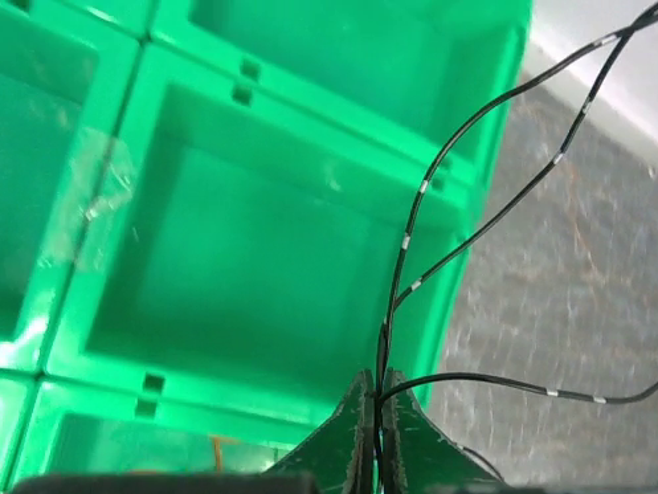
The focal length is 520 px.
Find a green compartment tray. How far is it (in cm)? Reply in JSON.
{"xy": [236, 294], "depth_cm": 27.1}
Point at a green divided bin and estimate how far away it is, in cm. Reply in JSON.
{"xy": [397, 72], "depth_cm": 29.7}
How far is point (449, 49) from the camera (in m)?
0.302
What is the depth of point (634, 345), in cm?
40.7
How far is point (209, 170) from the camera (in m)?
0.261
